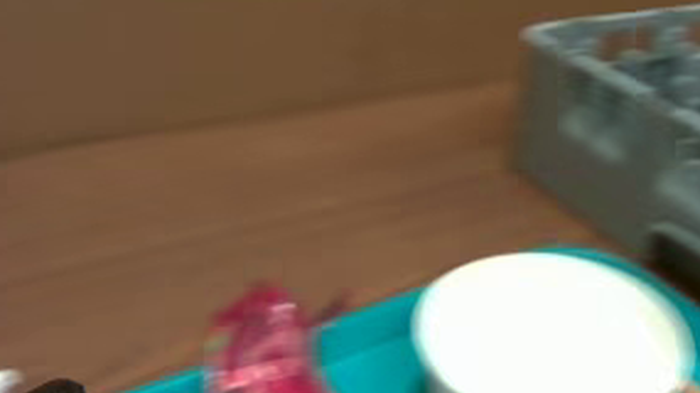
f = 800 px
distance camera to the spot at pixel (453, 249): 50.3 centimetres
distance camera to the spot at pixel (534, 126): 56.7 centimetres
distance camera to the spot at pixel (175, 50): 62.7 centimetres
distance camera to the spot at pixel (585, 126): 51.7 centimetres
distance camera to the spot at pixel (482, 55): 73.9 centimetres
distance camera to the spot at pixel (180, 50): 62.9 centimetres
